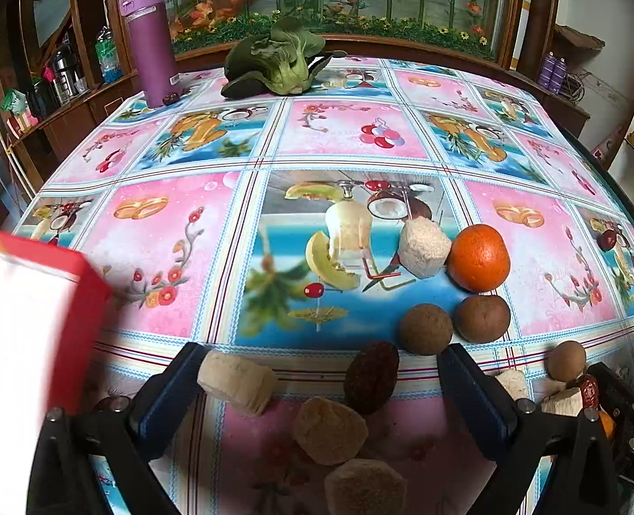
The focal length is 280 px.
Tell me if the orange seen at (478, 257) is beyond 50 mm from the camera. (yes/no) Yes.
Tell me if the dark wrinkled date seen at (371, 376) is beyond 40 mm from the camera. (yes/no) Yes.
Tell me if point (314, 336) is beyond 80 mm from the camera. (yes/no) Yes.
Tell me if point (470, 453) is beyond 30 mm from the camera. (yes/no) Yes.
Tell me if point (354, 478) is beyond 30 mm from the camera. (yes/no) Yes.
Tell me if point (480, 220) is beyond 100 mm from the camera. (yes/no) Yes.
